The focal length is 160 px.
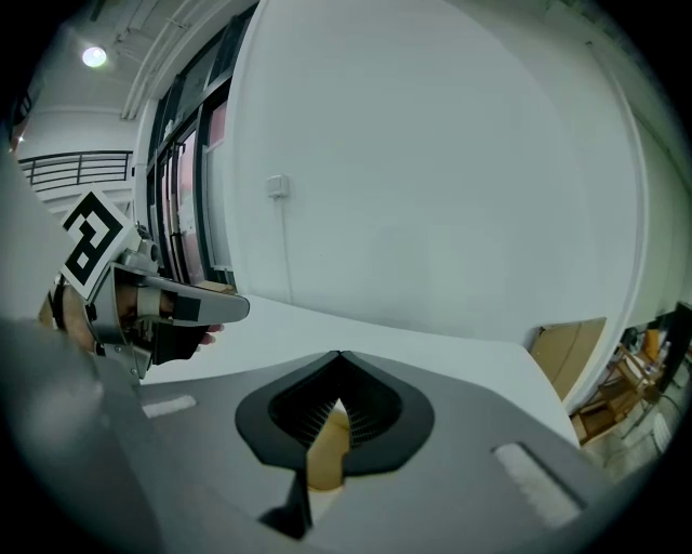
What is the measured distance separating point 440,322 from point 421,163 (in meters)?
0.522

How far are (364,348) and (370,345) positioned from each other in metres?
0.019

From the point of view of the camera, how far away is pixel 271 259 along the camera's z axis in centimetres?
68.6

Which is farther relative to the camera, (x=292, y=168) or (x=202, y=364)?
(x=292, y=168)

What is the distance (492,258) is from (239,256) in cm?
103.8

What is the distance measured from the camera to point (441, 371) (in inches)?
11.56

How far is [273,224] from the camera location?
63.7cm

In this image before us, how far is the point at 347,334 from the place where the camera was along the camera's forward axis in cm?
45.9

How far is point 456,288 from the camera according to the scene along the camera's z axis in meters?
0.468

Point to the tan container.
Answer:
(327, 451)

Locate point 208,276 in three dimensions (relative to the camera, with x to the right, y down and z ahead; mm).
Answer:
(-1386, 20, 1373)

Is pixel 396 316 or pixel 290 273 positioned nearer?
pixel 396 316

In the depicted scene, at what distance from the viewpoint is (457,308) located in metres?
0.482

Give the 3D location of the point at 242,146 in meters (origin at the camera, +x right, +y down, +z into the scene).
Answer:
(-0.482, -0.604, 0.578)

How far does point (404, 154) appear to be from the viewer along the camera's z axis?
0.410 meters

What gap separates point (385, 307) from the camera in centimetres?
56.8

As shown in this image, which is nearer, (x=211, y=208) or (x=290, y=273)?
(x=290, y=273)

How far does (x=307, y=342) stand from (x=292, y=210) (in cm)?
47.5
